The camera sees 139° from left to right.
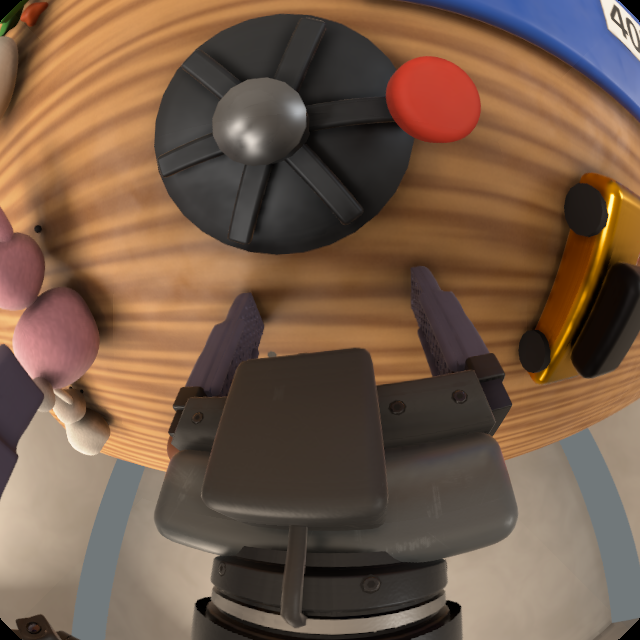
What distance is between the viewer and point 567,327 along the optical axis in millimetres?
132

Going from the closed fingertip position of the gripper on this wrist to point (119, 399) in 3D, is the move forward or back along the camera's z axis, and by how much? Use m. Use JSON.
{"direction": "forward", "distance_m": 0.086}

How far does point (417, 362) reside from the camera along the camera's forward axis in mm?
196

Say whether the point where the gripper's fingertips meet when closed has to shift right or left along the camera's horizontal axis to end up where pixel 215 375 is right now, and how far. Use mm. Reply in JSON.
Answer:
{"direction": "left", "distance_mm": 52}

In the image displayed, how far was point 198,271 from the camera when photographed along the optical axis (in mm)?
151

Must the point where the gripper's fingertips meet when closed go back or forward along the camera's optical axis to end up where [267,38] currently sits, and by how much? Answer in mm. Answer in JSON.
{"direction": "back", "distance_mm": 102}

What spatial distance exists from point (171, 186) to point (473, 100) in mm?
117

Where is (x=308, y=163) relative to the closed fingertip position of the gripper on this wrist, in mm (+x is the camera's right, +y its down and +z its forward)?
(-11, -42, -76)

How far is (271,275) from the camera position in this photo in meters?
0.154

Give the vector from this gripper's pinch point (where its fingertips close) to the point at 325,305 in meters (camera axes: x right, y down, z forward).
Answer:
(-0.004, 0.004, 0.008)

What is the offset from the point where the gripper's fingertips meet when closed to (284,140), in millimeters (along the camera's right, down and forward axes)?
(-17, -36, -97)

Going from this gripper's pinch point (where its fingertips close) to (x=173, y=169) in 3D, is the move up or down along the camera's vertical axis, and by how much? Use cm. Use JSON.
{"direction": "up", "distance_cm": 4.5}

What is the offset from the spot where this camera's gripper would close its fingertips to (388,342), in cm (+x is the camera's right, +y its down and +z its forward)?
(4.2, 2.9, 2.6)

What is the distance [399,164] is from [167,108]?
99 millimetres

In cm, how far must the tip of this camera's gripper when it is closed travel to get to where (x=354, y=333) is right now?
3.5

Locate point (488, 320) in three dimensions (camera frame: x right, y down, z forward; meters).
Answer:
(0.128, 0.000, 0.172)

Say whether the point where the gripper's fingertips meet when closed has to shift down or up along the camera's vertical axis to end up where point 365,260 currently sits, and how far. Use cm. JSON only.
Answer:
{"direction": "up", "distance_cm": 2.1}

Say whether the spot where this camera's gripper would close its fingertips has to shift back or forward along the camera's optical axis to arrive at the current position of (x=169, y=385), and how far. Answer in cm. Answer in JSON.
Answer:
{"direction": "forward", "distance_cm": 6.1}

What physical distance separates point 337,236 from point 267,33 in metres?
0.093

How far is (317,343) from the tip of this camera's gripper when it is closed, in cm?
4.1
